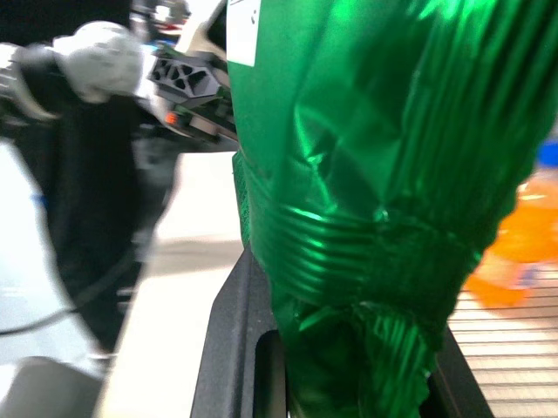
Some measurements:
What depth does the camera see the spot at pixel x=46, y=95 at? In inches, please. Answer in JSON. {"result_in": 10.6}
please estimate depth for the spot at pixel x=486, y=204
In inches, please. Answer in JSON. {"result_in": 2.0}
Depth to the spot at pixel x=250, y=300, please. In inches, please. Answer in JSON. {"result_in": 2.6}
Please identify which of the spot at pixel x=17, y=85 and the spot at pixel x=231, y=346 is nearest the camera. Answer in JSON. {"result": "spot at pixel x=231, y=346"}
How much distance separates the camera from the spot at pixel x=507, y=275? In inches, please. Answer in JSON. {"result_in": 11.6}
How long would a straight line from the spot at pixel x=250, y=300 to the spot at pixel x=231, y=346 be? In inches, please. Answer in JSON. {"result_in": 0.4}
